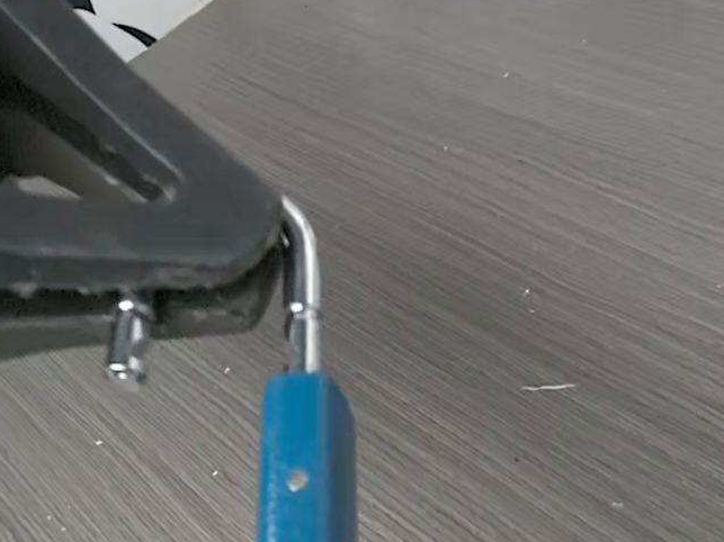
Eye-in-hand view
distant one of pixel (642, 536), the padlock at (307, 524)	Pixel (642, 536).
measured depth of pixel (392, 105)	517 millimeters.
measured depth of pixel (525, 54)	527 millimeters.
depth order pixel (349, 522) vs pixel (627, 307) - farther	Pixel (627, 307).
depth at pixel (1, 267)	105 millimeters.
pixel (713, 115) range from camera	453 millimeters.
point-to-point distance the padlock at (307, 524)–pixel (642, 536)	240 millimeters.
